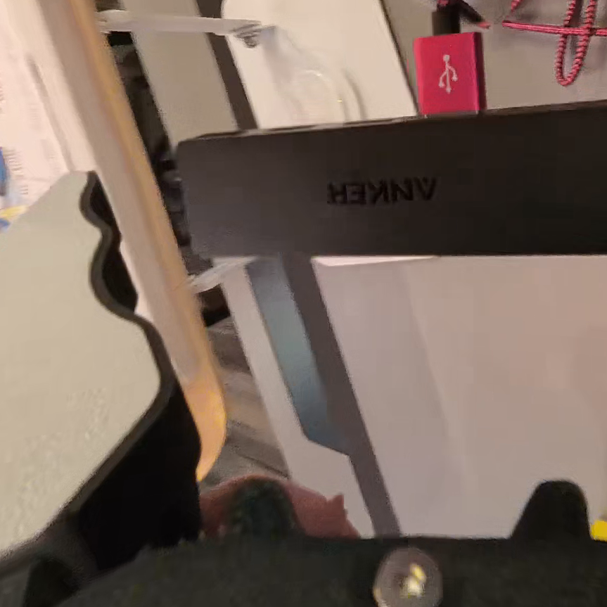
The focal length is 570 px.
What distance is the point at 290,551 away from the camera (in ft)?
0.189

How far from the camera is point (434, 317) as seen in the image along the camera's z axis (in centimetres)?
39.6

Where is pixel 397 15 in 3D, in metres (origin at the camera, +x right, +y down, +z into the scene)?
(0.054, -0.169, 0.302)

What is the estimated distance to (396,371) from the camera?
0.460 m

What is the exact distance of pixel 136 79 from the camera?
218.6cm

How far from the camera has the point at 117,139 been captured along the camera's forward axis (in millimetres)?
267

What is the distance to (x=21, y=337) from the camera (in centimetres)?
8.9

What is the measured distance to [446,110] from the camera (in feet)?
0.359

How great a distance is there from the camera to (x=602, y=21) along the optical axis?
0.700 ft

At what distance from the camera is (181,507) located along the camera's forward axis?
93mm
